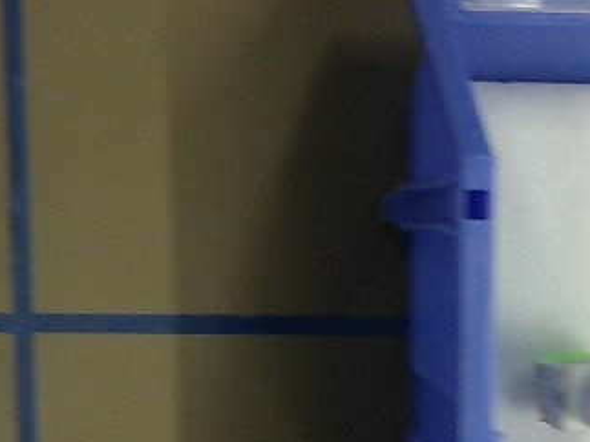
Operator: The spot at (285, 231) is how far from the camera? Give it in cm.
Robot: ~42.5 cm
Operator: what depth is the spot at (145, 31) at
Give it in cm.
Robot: ~41.5 cm
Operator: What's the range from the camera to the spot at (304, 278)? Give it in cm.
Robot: ~42.6 cm
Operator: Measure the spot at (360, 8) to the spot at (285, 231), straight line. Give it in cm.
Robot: ~11.5 cm
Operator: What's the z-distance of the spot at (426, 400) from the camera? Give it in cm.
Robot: ~40.3 cm
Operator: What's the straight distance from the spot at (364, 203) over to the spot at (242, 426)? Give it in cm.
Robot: ~12.9 cm
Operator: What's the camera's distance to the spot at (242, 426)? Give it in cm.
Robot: ~42.4 cm
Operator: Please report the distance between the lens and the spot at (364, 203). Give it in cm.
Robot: ~42.9 cm
